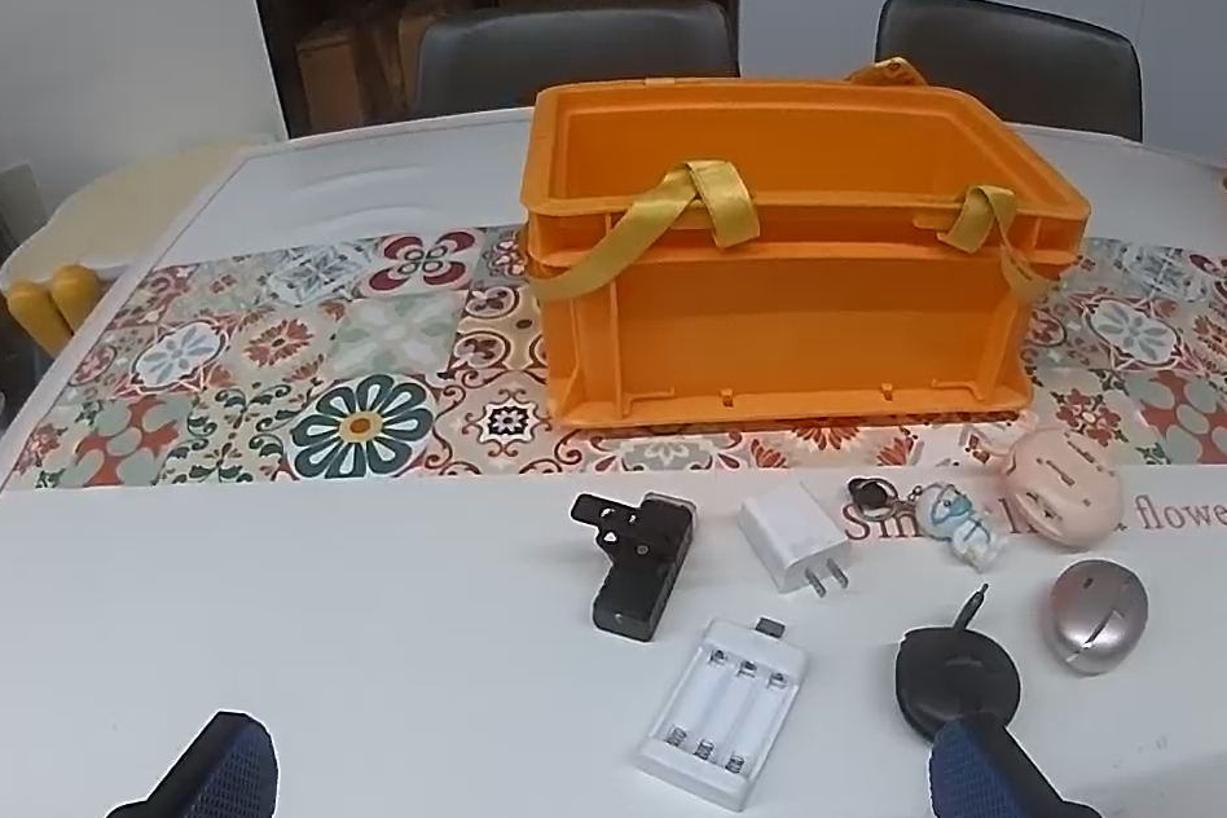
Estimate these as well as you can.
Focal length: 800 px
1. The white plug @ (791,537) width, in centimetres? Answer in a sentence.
The width of the white plug @ (791,537) is 3.9 cm.
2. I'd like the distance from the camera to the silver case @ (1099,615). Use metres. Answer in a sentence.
The range from the camera to the silver case @ (1099,615) is 0.311 m.
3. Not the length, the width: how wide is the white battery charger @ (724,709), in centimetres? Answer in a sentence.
The real width of the white battery charger @ (724,709) is roughly 4.9 cm.
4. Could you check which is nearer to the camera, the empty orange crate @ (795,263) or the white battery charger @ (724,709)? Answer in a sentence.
Of the empty orange crate @ (795,263) and the white battery charger @ (724,709), the camera is closer to the white battery charger.
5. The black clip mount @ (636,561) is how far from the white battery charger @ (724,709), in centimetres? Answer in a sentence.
The segment joining the white battery charger @ (724,709) and the black clip mount @ (636,561) has a length of 7.7 cm.
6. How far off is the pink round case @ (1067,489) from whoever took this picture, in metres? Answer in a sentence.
The z-distance from the camera to the pink round case @ (1067,489) is 0.355 m.
